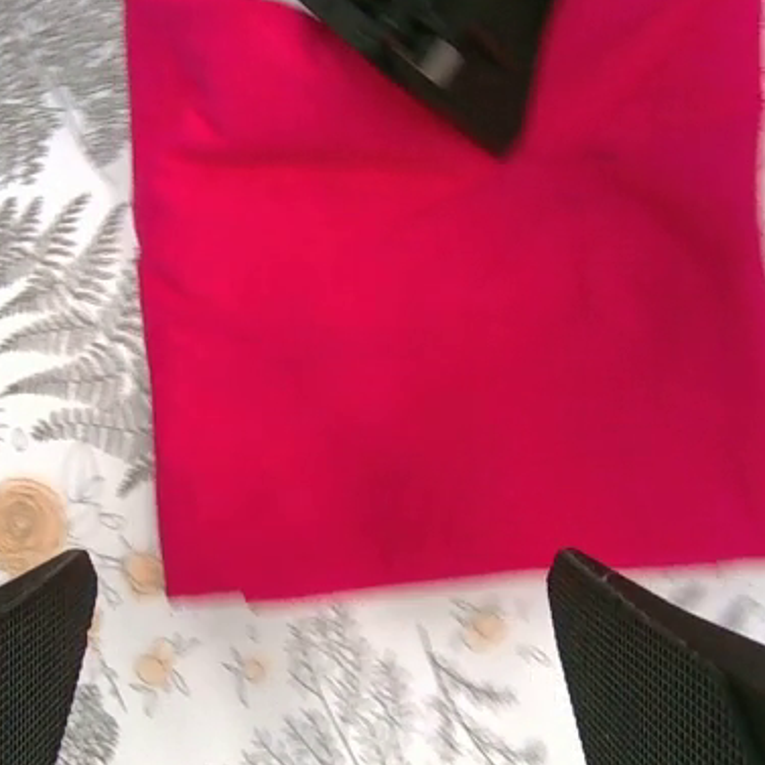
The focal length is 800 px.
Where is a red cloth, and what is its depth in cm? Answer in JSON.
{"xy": [441, 360], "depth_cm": 29.1}
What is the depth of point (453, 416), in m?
0.290
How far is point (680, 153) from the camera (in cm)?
28.7
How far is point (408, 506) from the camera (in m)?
0.292
